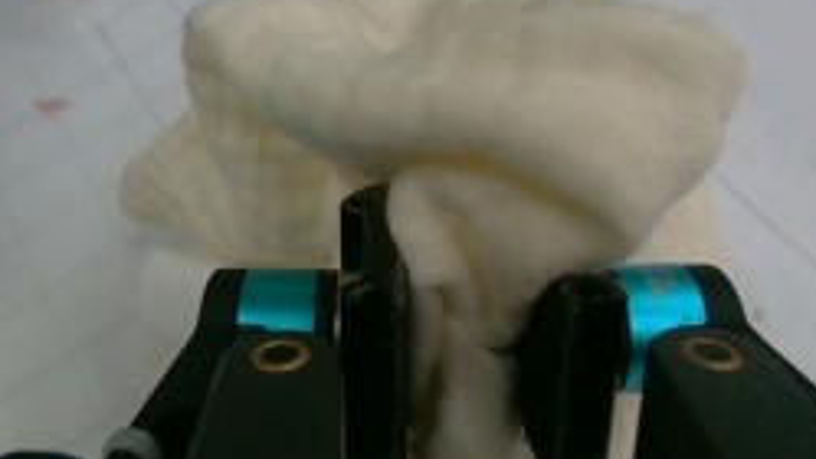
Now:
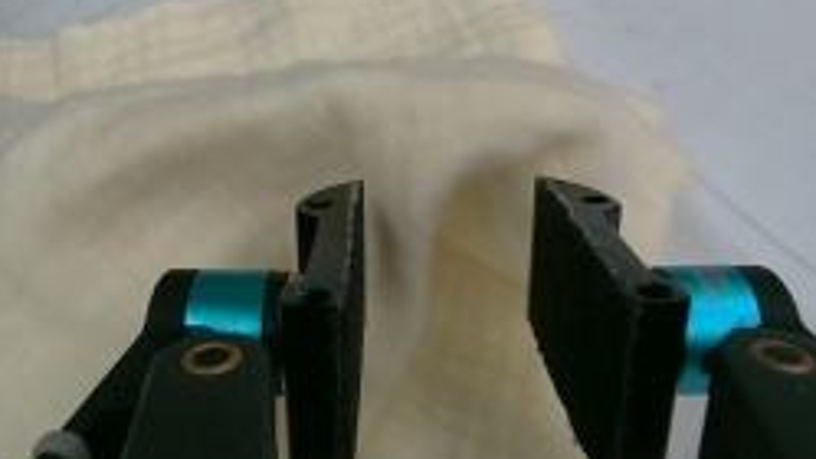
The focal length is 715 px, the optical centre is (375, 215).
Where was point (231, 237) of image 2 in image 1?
hidden
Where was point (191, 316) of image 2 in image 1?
on the gripper
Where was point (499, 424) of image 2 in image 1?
out of view
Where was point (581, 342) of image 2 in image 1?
on the gripper
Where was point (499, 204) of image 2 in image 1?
hidden
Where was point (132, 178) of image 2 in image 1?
hidden
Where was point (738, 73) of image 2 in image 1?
out of view
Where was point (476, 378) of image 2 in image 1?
out of view
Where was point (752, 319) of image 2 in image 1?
on the gripper
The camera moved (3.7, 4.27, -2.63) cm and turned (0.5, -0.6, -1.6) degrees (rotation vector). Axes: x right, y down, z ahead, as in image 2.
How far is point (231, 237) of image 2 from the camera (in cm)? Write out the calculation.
In image 1: hidden, so can't triangulate
Depth by eye ≈ 16.4 cm
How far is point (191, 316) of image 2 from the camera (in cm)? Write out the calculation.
In image 1: it moves with the camera, so can't triangulate
Depth by eye ≈ 7.8 cm
